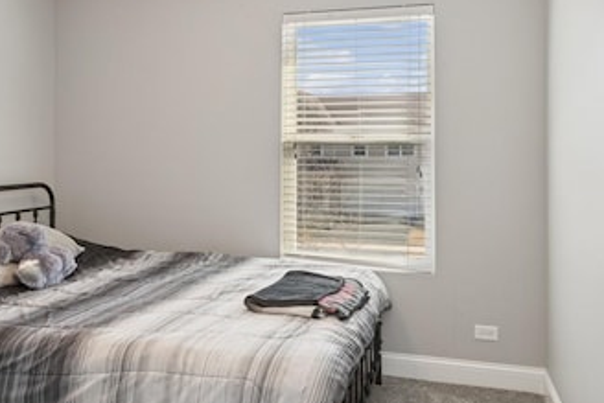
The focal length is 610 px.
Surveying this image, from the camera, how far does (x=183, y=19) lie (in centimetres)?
391

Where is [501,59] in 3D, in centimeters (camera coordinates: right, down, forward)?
(113, -81, 341)

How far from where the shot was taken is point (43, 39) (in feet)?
13.3

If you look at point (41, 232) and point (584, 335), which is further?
point (41, 232)

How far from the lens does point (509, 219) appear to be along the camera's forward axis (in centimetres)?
348

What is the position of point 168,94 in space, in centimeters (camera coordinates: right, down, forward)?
(-89, -72, 398)

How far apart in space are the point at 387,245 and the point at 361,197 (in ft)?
1.07

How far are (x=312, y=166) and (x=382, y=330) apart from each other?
107 cm

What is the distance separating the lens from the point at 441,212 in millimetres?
3583

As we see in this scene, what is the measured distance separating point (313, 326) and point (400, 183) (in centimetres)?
146

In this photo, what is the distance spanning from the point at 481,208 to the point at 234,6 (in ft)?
6.46

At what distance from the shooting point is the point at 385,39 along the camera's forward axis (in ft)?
11.8

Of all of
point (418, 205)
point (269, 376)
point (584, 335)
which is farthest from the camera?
point (418, 205)

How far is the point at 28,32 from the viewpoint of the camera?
12.9ft

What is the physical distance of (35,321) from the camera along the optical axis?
8.03 feet

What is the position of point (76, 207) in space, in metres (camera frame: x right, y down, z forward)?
(-1.59, 0.03, 4.23)

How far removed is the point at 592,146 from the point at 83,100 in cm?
326

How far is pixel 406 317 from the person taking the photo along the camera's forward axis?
144 inches

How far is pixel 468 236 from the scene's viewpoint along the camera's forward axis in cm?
355

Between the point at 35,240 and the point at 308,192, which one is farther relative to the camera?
the point at 308,192

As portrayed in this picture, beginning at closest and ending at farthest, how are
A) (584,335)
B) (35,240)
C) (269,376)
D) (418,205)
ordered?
(269,376) < (584,335) < (35,240) < (418,205)

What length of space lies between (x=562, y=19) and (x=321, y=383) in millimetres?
1995

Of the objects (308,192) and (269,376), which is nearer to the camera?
(269,376)
